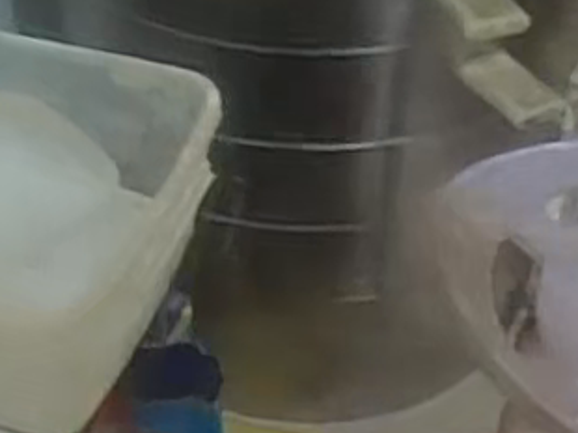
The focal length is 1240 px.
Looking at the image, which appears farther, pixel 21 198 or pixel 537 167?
pixel 537 167

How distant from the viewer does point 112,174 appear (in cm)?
83.5

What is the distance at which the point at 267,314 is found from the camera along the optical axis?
46.41 inches

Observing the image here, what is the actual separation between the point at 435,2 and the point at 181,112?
9.18 inches

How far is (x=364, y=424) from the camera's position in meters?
1.280

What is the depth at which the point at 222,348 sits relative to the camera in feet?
3.981

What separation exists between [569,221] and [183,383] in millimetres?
314

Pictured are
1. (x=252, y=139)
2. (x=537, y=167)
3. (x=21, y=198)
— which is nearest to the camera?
(x=21, y=198)

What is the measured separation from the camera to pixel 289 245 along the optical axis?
1114 millimetres

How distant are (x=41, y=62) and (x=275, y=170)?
282 millimetres

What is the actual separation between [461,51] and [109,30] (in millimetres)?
283

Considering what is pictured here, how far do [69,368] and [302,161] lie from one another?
39.1 centimetres

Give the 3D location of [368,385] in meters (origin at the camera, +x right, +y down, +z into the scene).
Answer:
(0.080, 0.170, 1.253)

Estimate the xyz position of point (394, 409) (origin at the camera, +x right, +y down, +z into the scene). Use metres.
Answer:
(0.107, 0.197, 1.273)

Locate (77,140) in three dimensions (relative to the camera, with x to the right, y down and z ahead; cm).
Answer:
(-14.5, -5.2, 84.3)

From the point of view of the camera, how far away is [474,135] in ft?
3.406

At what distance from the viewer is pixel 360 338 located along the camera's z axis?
3.967ft

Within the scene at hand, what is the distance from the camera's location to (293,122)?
101.6 centimetres

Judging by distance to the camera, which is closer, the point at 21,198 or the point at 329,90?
the point at 21,198

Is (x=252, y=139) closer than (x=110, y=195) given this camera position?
No

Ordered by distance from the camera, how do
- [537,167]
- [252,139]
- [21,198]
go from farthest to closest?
[252,139], [537,167], [21,198]

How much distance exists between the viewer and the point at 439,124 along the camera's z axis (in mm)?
1025

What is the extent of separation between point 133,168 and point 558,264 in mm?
293
